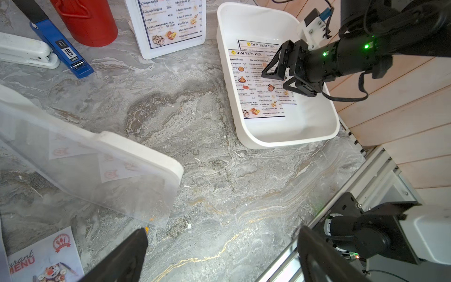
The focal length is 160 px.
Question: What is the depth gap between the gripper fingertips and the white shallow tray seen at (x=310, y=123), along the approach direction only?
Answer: 12.7 inches in the pointing direction.

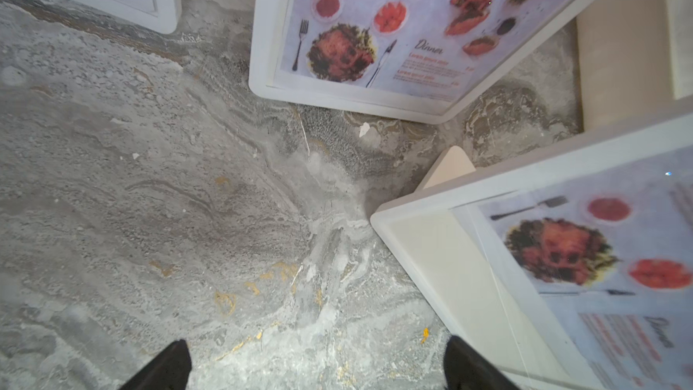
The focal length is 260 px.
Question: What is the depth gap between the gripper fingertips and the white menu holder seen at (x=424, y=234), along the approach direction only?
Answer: 3.2 inches in the pointing direction.

